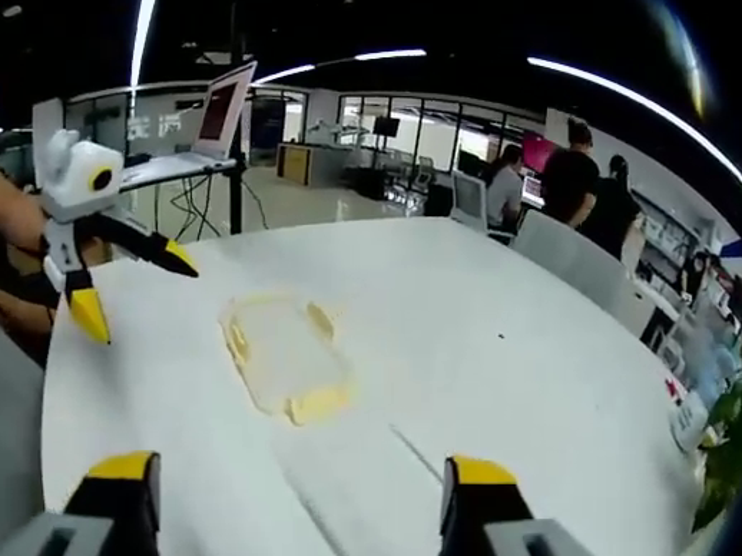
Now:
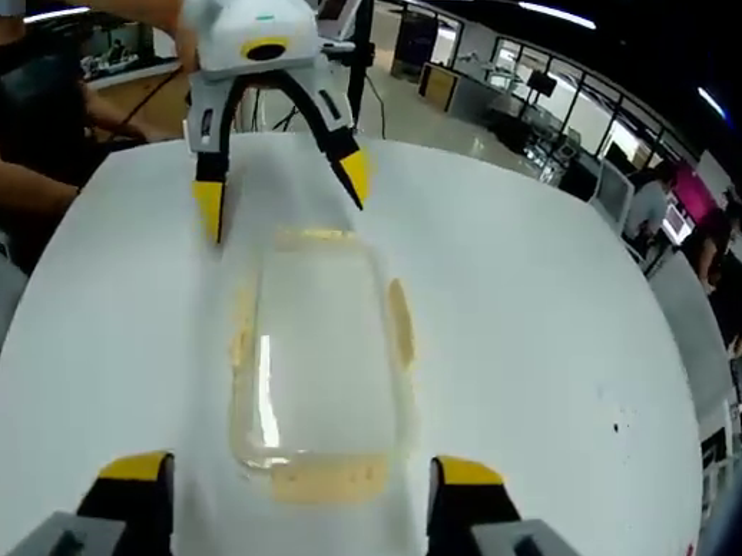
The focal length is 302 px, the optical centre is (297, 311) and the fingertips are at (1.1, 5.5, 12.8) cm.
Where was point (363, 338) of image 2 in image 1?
[302, 337]
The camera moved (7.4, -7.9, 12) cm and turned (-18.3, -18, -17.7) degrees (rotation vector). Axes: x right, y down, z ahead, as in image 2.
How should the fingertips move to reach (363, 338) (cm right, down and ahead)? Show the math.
In image 1: (302, 337)
Lens distortion: small
Without the rotation = (302, 337) rotated by (18.3, 18, 17.7) degrees = (408, 255)
Parallax in y = 255 - 338 = -83 px
Pixels from centre = 255 - 311 = -56 px
Depth = (focal length * move down - pixels from centre * move ahead) / parallax = (302 * (-7.9) - (-56) * 12) / (-83) = (-2385.8 - (-672)) / (-83) = -1713.8 / (-83) = 20.6 cm
Right of the camera = (x - centre x) * depth / focal length = (363 - 297) * 20.6 / 302 = 4.5 cm
Down from the camera = (y - centre y) * depth / focal length = (338 - 311) * 20.6 / 302 = 1.8 cm
From the fingertips = (right, down, depth) - fingertips = (4.5, 1.8, 20.6) - (1.1, 5.5, 12.8) = (3.4, -3.7, 7.8) cm
Between the fingers? no
